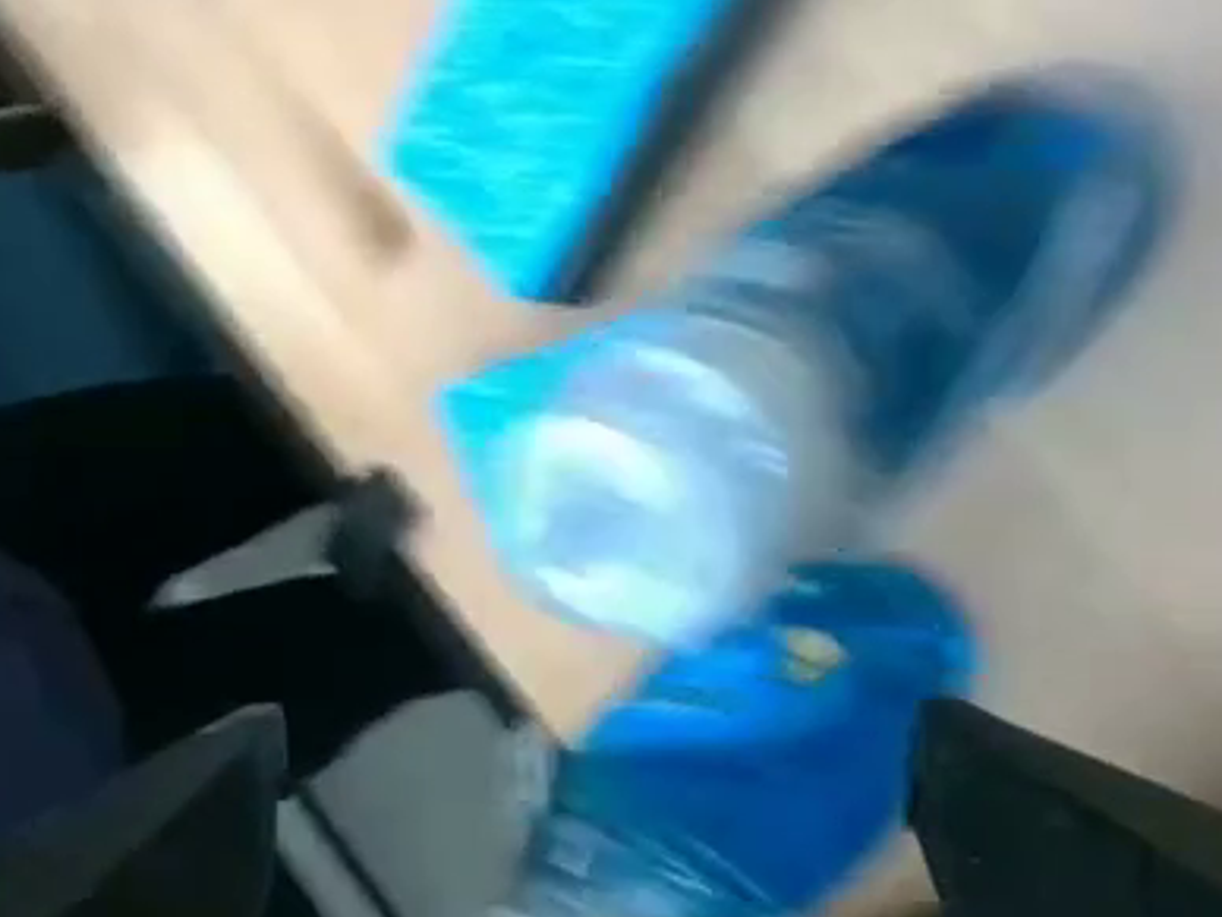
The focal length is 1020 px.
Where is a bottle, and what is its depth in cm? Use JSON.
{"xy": [748, 414], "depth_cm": 9.2}
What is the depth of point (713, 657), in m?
0.22
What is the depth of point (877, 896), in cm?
28.5
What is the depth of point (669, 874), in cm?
17.2
